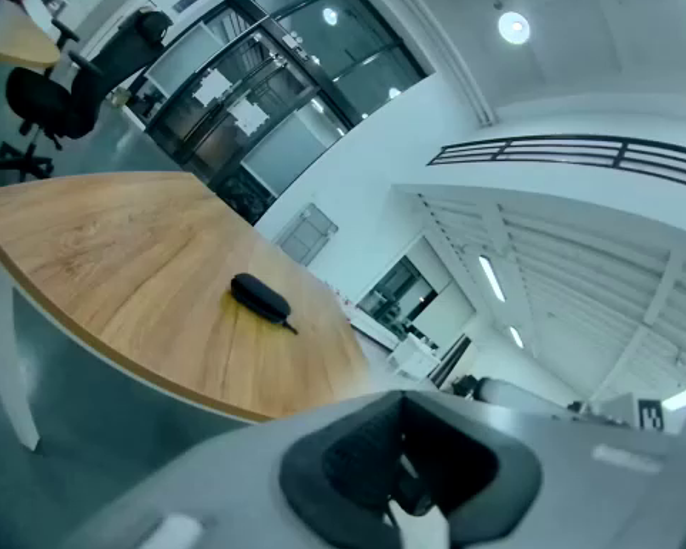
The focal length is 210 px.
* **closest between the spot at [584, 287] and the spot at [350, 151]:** the spot at [584, 287]
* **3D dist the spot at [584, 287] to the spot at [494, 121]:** 3.12 metres
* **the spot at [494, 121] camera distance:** 2.65 metres
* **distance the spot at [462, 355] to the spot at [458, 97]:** 5.43 metres
